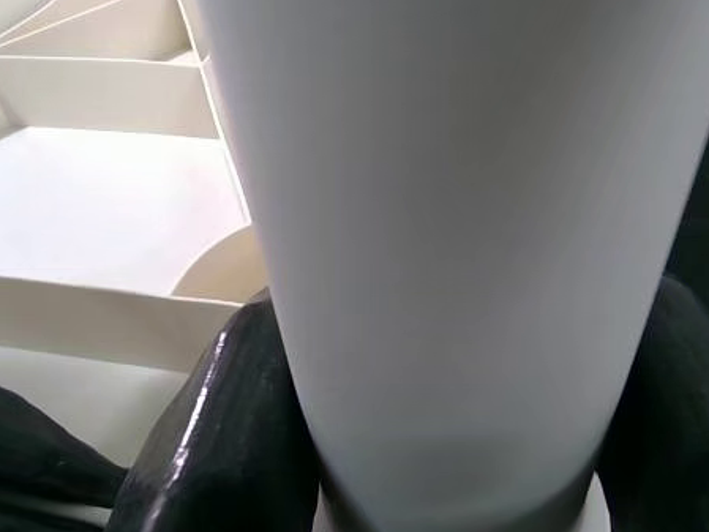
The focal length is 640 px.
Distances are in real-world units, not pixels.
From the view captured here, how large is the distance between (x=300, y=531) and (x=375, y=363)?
1.9 centimetres

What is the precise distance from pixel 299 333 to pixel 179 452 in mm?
15

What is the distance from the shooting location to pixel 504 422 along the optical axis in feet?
0.19

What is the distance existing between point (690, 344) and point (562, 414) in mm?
15

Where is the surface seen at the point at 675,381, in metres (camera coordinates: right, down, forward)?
(0.030, 0.011, 0.058)

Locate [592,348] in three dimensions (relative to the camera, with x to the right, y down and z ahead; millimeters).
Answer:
(21, 7, 55)

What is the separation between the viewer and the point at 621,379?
0.200 ft

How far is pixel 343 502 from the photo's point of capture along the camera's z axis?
0.225 ft

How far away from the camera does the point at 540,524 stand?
0.218ft

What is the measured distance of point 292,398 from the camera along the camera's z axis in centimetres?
6.4

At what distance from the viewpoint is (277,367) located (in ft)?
0.21

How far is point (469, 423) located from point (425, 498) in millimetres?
11

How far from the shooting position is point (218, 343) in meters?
0.07

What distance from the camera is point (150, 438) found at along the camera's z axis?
0.204ft

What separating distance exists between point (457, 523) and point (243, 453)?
2.3 cm

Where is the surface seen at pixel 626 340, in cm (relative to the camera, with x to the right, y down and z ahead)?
(2.5, 0.7, 5.8)

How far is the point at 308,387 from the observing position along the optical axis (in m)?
0.06
